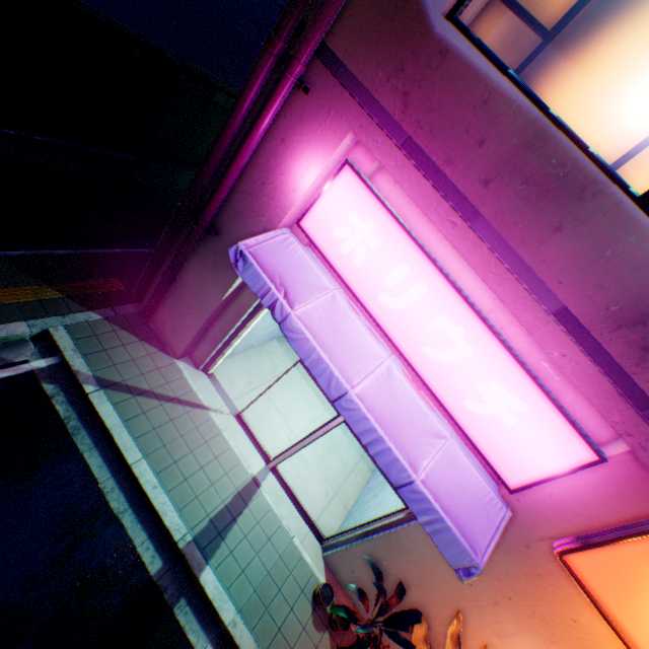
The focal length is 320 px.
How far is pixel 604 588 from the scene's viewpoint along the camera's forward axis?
150 inches

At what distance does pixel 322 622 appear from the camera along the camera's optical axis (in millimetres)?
5582

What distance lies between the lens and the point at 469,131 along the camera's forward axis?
343 centimetres

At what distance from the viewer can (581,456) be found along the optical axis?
362 cm

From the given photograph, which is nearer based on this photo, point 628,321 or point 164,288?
point 628,321

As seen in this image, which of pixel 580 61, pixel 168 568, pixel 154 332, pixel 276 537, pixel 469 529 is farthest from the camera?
pixel 154 332

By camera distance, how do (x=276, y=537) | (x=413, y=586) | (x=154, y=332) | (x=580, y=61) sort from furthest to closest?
(x=154, y=332)
(x=276, y=537)
(x=413, y=586)
(x=580, y=61)

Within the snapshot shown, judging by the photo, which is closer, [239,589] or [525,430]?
[525,430]

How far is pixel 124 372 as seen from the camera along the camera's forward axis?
5.92 m

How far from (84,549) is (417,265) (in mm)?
5810

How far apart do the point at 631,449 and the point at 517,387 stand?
114 centimetres

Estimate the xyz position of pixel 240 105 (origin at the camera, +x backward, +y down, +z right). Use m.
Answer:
(-4.31, -2.90, -1.11)

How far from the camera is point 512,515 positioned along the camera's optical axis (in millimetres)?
4328

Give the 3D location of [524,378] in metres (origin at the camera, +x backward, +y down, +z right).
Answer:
(-3.73, 0.62, 2.30)

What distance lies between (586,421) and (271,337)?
263 inches

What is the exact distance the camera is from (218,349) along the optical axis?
6629mm

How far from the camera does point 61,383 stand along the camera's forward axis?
5.34 metres

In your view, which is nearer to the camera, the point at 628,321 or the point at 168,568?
the point at 628,321

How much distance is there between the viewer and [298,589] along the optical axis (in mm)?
5641

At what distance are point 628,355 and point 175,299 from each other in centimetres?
675

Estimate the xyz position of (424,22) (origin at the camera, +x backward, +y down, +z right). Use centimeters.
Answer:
(-342, -318, 105)

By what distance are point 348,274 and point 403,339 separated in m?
1.17

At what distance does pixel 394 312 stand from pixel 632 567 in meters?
3.87
